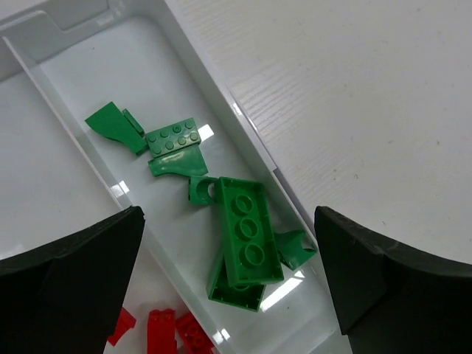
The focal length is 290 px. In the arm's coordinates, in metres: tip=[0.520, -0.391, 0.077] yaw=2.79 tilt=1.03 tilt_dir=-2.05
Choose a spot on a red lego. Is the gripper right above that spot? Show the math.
Red lego: at (161, 321)
Going straight down, the gripper lands at: (220, 213)
Gap right in the image: about -0.033 m
Gap up in the image: about -0.063 m
Image right, in the arm's axes = (cos(yaw), sin(yaw)) = (cos(2.79), sin(2.79)) = (-0.939, 0.344)
Image up, in the arm's axes = (-sin(yaw), cos(yaw)) = (-0.344, -0.939)
Move = gap right * image right + gap up * image up = -0.033 * (-0.939, 0.344) + (-0.063) * (-0.344, -0.939) = (0.053, 0.048) m
Target = tip + move = (0.520, -0.391) + (0.053, 0.048) = (0.573, -0.343) m
Length of the move = sqrt(0.053^2 + 0.048^2) = 0.072 m
Lined up (within 0.02 m)? 0.072 >= 0.02, so no
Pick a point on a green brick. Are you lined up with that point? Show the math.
Green brick: at (251, 254)
Going straight down, the gripper lands at: (220, 213)
Gap right in the image: about 0.016 m
Gap up in the image: about -0.024 m
Image right, in the arm's axes = (cos(yaw), sin(yaw)) = (cos(2.79), sin(2.79)) = (-0.939, 0.344)
Image up, in the arm's axes = (-sin(yaw), cos(yaw)) = (-0.344, -0.939)
Move = gap right * image right + gap up * image up = 0.016 * (-0.939, 0.344) + (-0.024) * (-0.344, -0.939) = (-0.007, 0.028) m
Target = tip + move = (0.520, -0.391) + (-0.007, 0.028) = (0.513, -0.363) m
Length of the move = sqrt((-0.007)^2 + 0.028^2) = 0.029 m
Lined up (within 0.02 m)? 0.029 >= 0.02, so no
